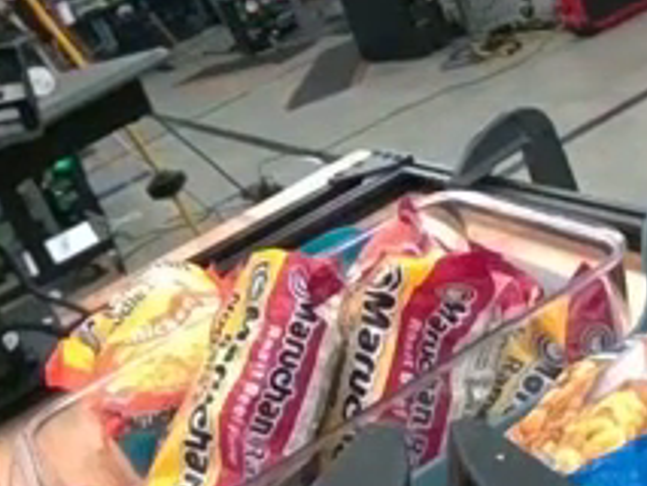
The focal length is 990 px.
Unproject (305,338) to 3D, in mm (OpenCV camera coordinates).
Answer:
(-7, 35, 359)

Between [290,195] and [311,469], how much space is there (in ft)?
1.926

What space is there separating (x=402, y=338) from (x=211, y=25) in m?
4.925

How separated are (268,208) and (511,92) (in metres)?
3.020

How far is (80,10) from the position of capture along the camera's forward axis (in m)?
4.729

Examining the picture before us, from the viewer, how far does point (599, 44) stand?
12.907ft

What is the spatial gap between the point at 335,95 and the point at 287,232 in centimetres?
392.1

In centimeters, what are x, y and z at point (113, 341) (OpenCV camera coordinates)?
(-11.0, 5.2, 51.9)

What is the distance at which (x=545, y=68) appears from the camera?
392.8 cm

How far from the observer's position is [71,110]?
1.168 metres

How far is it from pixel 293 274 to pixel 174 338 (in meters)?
0.150

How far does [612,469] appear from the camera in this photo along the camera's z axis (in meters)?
0.243

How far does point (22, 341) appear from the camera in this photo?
778mm

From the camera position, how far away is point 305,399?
353mm

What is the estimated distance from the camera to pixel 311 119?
4.436 meters

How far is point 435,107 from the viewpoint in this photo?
12.964 feet

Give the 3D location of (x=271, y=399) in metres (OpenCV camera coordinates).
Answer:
(-0.018, 0.056, 0.354)

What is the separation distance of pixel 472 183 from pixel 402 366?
401mm
